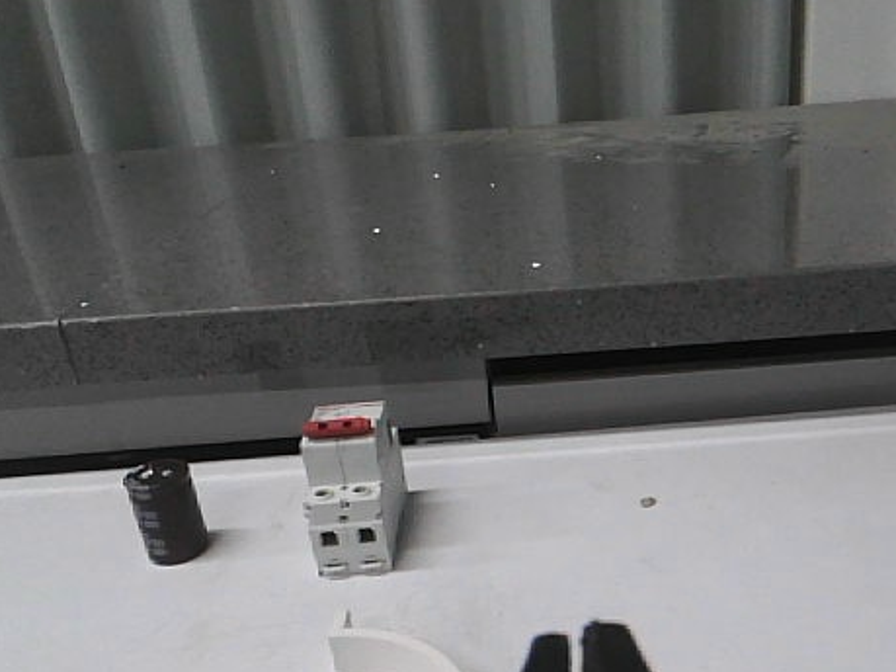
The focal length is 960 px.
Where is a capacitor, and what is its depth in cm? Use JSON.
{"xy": [161, 487], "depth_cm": 47.2}
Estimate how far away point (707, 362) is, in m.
0.594
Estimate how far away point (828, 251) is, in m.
0.572
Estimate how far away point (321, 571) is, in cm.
46.8
